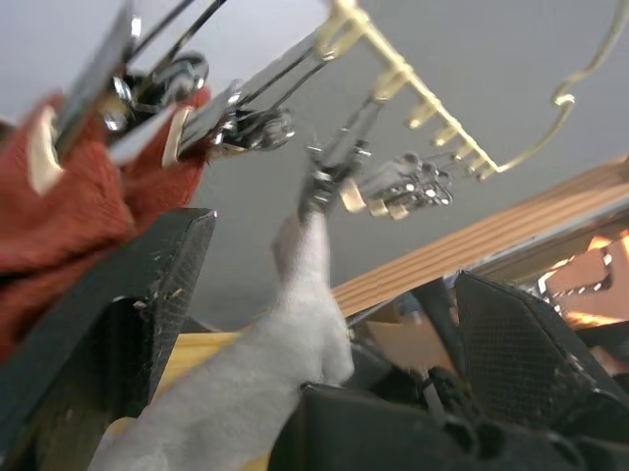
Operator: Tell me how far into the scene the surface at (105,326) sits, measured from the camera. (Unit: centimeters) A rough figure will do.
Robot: 6 cm
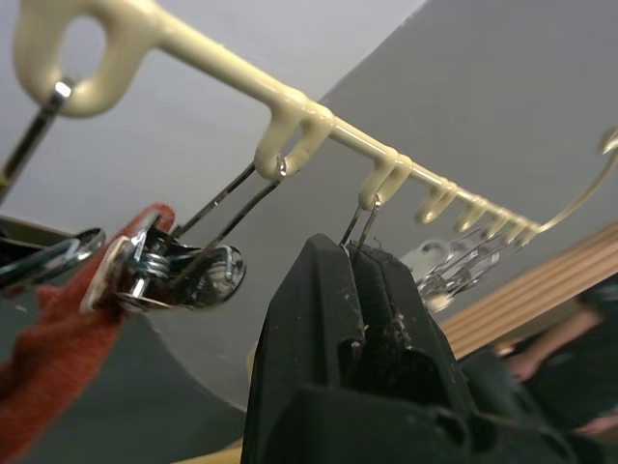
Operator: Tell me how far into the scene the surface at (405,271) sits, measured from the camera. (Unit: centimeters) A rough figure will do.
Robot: 8 cm
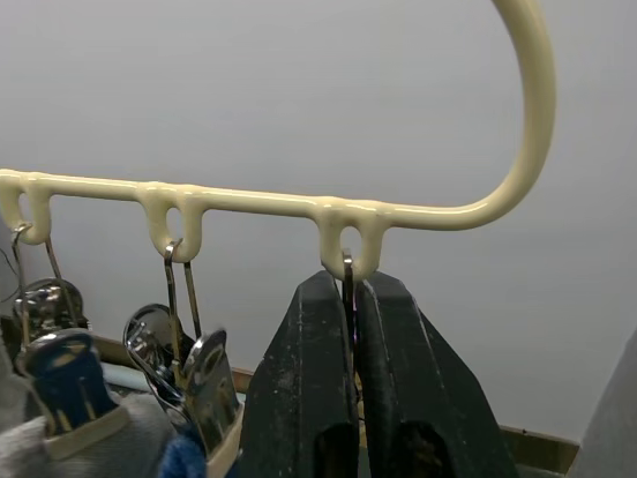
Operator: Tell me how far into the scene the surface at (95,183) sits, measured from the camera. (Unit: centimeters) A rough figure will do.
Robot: 11 cm
